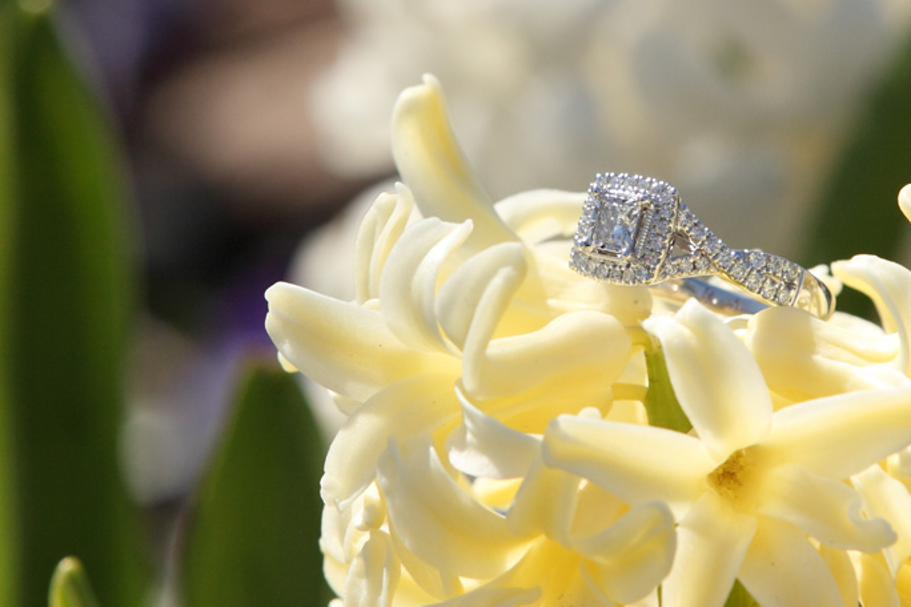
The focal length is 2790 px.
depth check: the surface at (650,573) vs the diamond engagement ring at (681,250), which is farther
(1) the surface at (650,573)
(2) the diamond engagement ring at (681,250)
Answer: (2)
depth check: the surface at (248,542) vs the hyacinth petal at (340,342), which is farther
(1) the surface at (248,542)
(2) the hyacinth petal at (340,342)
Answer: (1)
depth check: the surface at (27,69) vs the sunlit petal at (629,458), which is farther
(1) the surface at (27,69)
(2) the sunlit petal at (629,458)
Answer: (1)
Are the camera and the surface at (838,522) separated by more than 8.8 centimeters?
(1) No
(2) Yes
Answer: (2)
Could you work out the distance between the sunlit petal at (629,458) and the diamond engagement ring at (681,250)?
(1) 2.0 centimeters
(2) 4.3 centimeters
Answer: (2)
